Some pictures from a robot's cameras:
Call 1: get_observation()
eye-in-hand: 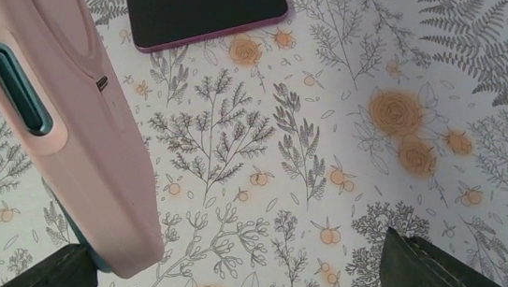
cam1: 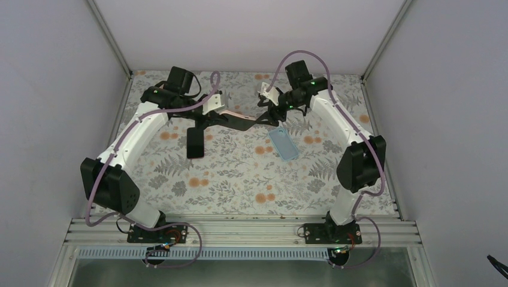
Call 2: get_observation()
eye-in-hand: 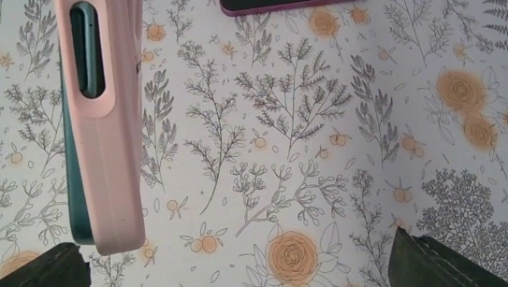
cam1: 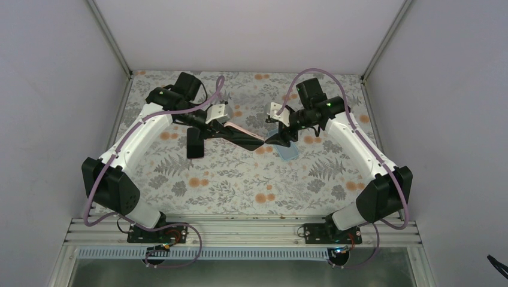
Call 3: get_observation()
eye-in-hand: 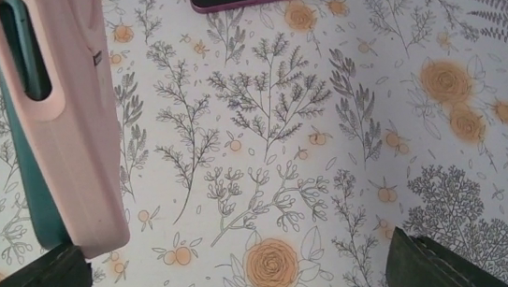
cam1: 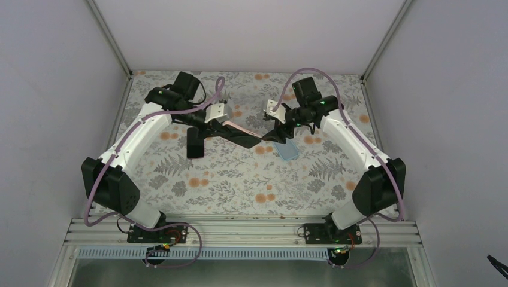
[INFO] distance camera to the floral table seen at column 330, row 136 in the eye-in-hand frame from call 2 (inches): 13.9
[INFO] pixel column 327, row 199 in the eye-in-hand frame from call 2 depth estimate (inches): 13.2
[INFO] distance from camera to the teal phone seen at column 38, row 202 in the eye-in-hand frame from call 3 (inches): 3.6
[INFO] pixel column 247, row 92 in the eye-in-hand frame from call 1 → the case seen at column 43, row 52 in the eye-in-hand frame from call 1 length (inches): 10.8
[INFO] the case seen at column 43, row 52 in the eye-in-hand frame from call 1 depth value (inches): 3.2
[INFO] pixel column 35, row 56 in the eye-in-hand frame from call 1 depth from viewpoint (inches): 3.1
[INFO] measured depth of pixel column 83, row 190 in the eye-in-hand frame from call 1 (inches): 3.3
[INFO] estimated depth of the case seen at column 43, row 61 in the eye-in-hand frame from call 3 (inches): 3.0
